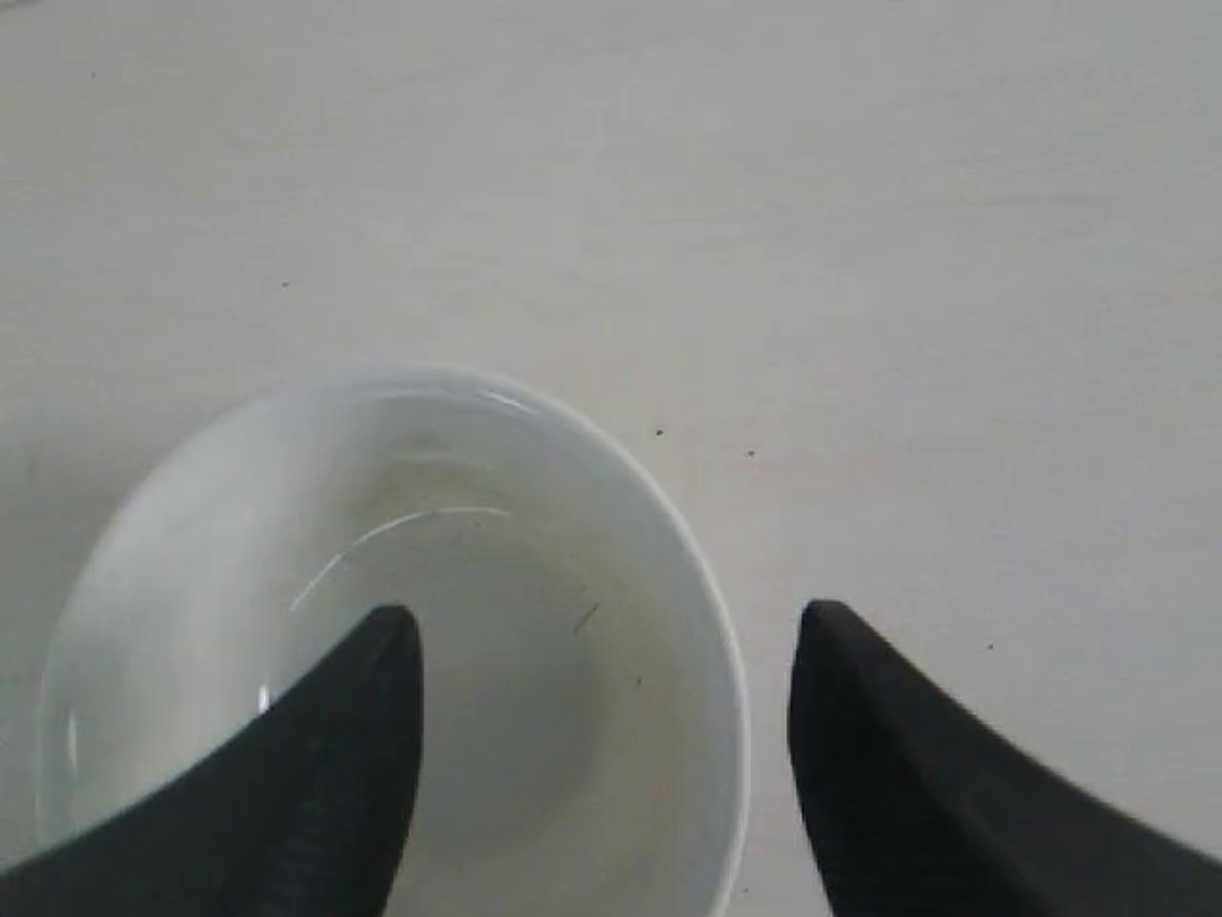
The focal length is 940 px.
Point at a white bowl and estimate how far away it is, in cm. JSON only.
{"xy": [451, 495], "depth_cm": 21.1}
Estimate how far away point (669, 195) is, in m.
0.221
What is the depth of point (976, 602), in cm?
19.3
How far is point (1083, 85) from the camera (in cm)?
20.5
